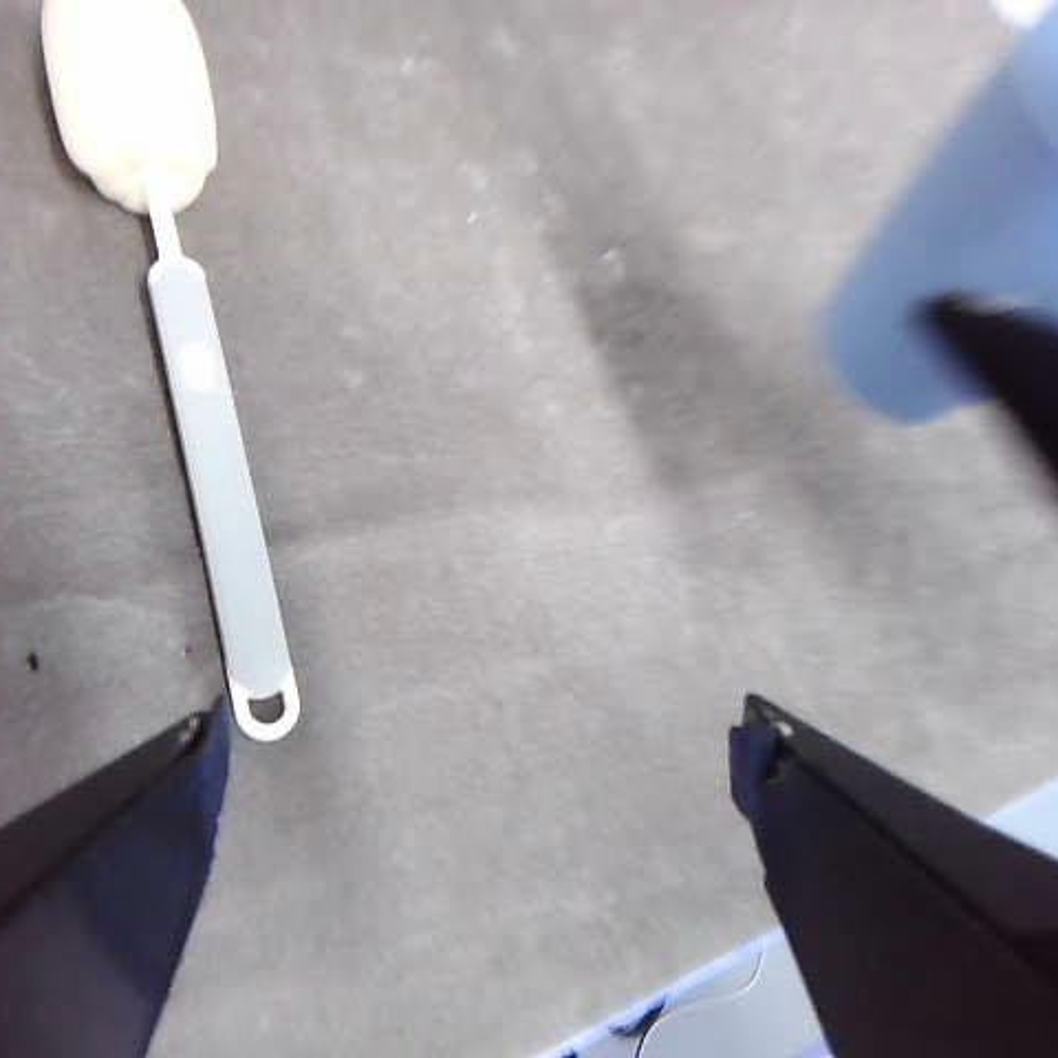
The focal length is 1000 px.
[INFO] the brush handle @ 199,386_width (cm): 2
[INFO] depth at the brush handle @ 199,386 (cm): 33
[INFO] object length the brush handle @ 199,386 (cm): 17
